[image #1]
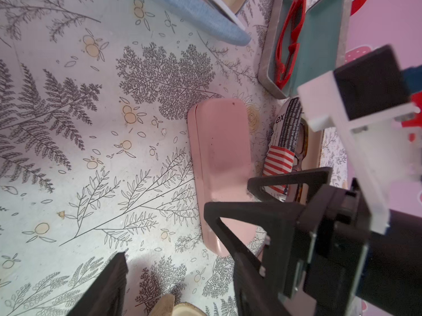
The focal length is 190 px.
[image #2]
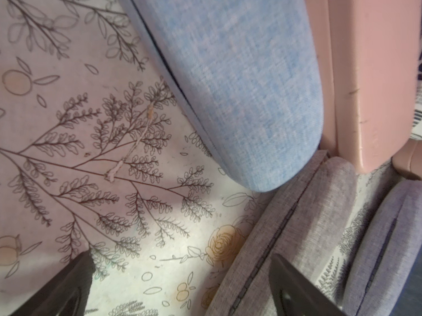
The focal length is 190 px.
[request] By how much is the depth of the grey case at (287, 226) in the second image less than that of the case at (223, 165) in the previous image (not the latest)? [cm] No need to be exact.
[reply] 9 centimetres
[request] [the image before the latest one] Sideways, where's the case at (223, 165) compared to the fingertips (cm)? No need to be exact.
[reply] right by 4 centimetres
